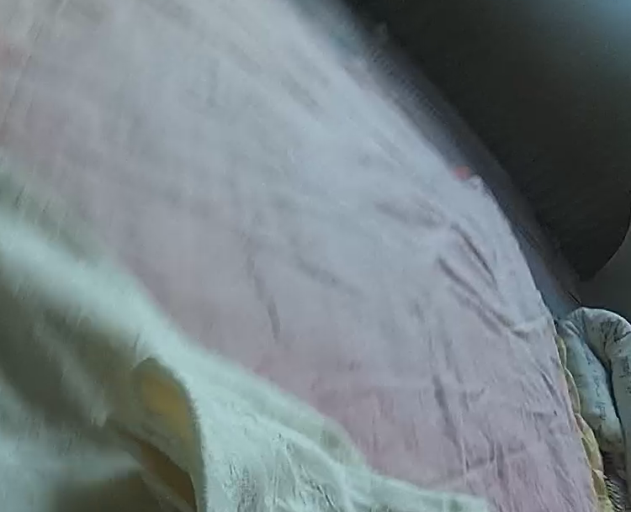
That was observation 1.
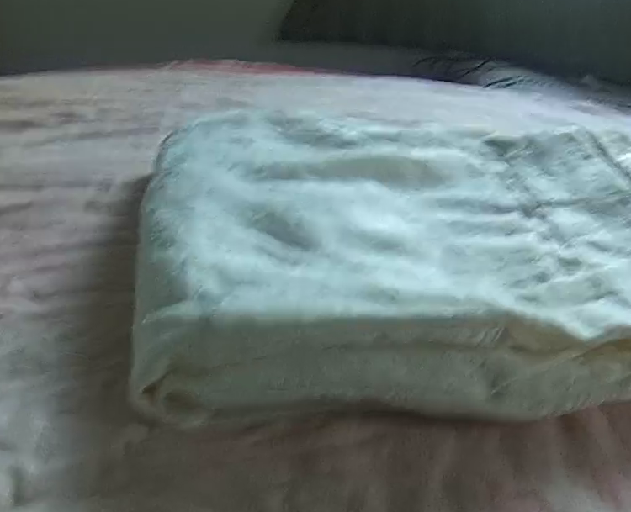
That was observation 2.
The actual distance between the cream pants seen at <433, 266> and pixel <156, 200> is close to 4 inches.
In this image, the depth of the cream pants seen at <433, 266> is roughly 9 inches.
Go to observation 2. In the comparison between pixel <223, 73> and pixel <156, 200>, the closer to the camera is pixel <156, 200>.
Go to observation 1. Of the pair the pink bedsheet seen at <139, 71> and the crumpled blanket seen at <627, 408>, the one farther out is the crumpled blanket.
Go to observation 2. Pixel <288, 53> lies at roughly 55 inches from the camera.
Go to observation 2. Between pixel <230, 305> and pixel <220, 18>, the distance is 53 inches.
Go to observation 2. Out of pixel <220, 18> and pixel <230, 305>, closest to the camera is pixel <230, 305>.
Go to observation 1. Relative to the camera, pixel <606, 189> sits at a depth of 70 inches.
